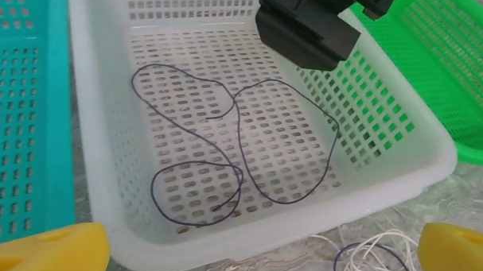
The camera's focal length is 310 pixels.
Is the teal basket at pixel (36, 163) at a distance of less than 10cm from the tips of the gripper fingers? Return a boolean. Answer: False
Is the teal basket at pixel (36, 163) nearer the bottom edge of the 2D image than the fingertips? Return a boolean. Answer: False
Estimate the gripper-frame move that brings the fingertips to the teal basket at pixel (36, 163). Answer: Left: 19.1cm / down: 7.1cm / forward: 15.0cm
